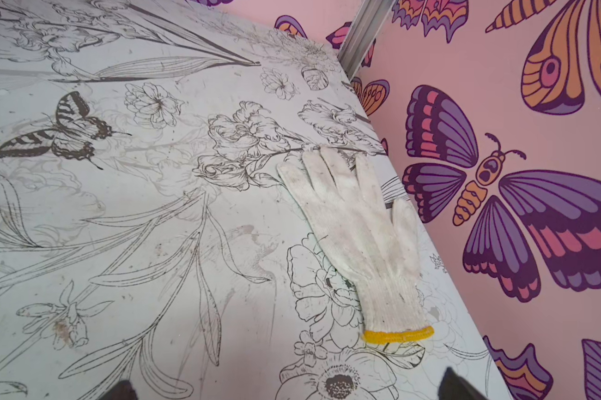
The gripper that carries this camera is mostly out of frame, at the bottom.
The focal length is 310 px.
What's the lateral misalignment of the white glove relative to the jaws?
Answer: 6.5 centimetres to the right
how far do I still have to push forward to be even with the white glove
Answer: approx. 20.5 centimetres
